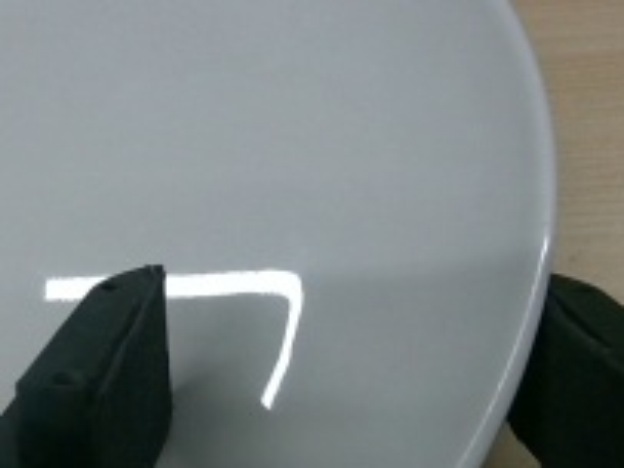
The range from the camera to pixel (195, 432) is 3.6 inches.
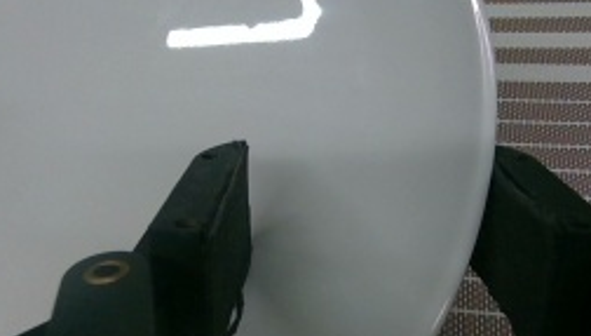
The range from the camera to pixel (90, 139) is 5.2 inches.
